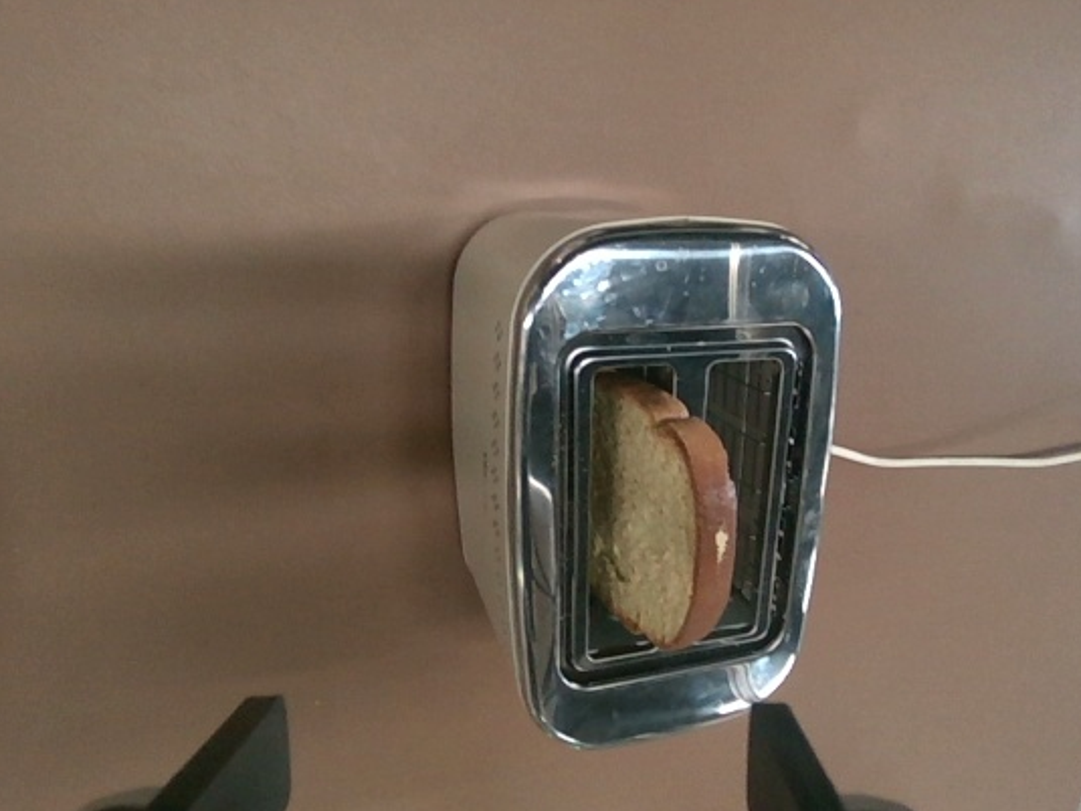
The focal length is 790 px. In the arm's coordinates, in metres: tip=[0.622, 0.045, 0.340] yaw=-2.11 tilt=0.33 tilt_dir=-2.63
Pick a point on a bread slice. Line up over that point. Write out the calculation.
Bread slice: pixel (659, 532)
Where the gripper would land: (393, 385)
Offset right in the image ≈ 0.088 m
Offset up in the image ≈ -0.026 m
Image right, in the arm's axes = (cos(yaw), sin(yaw)) = (cos(-2.11), sin(-2.11)) = (-0.513, -0.858)
Image up, in the arm's axes = (-sin(yaw), cos(yaw)) = (0.858, -0.513)
Move = offset right * image right + offset up * image up = 0.088 * (-0.513, -0.858) + (-0.026) * (0.858, -0.513) = (-0.067, -0.062) m
Goal = tip + move = (0.622, 0.045) + (-0.067, -0.062) = (0.555, -0.017) m
Length of the move = sqrt((-0.067)^2 + (-0.062)^2) = 0.091 m
Lined up before moving (within 0.02 m)? 0.091 >= 0.02, so no
